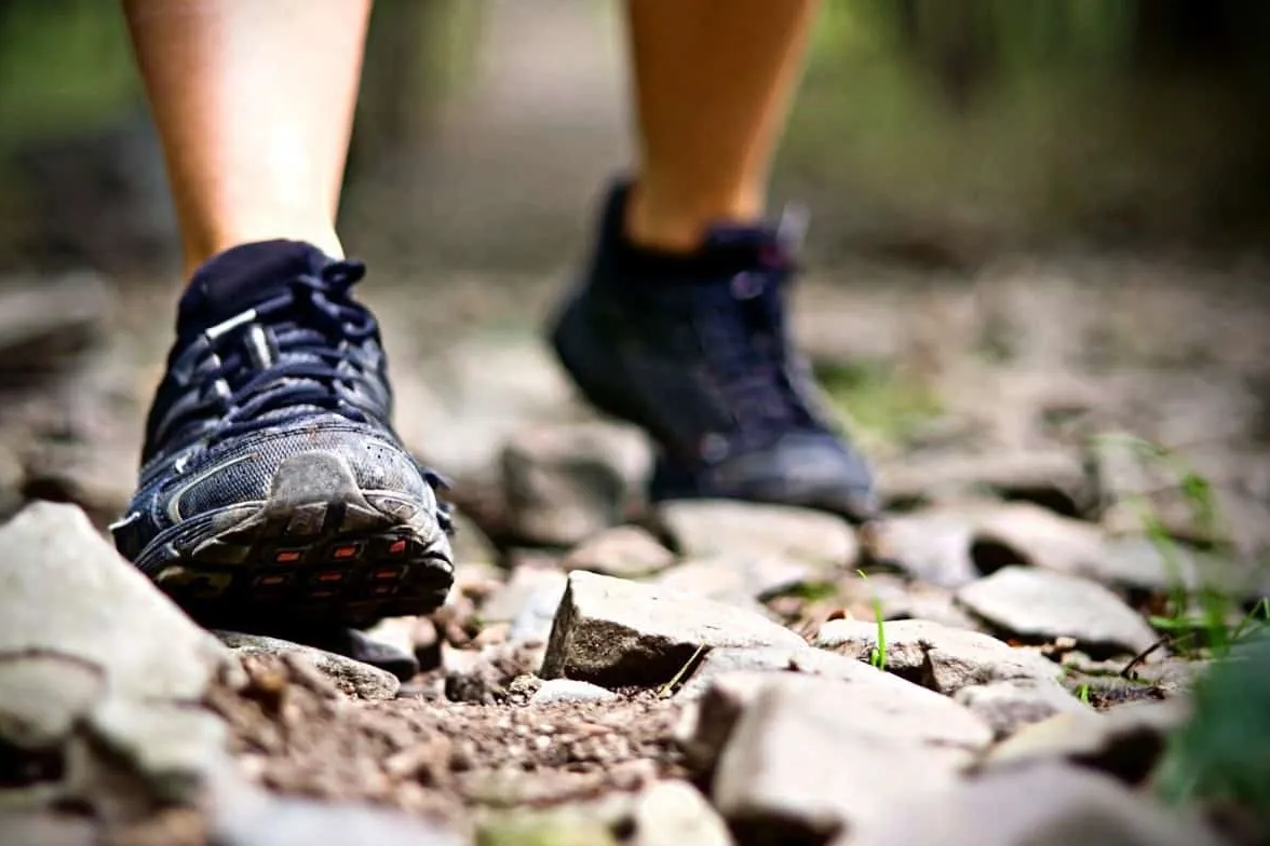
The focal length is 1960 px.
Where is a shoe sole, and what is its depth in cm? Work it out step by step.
Location: (306, 556)
Opposite edges: (140, 568), (449, 545)
Size in the image = sqrt((449 - 140)^2 + (568 - 545)^2) = 310 px
Physical size: about 10.3 cm
Distance = focal length * physical size / size in the image = 1960 * 10.3 / 310 = 65.1 cm
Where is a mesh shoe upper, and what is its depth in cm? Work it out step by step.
Location: (707, 368)
Opposite edges: (600, 236), (845, 512)
Size in the image = sqrt((845 - 600)^2 + (512 - 236)^2) = 369 px
Physical size: about 18.3 cm
Distance = focal length * physical size / size in the image = 1960 * 18.3 / 369 = 97.2 cm
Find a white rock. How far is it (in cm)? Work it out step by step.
Location: (839, 751)
Opposite edges: (713, 779), (985, 723)
Size in the image = sqrt((985 - 713)^2 + (779 - 723)^2) = 278 px
Physical size: about 7.5 cm
Distance = focal length * physical size / size in the image = 1960 * 7.5 / 278 = 52.9 cm
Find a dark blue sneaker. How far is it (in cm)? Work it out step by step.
Location: (283, 458)
Opposite edges: (246, 245), (311, 626)
Size in the image = sqrt((311 - 246)^2 + (626 - 245)^2) = 387 px
Physical size: about 13.3 cm
Distance = focal length * physical size / size in the image = 1960 * 13.3 / 387 = 67.4 cm
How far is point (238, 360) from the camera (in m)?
0.697
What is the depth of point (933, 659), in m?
0.642
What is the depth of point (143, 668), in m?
0.546
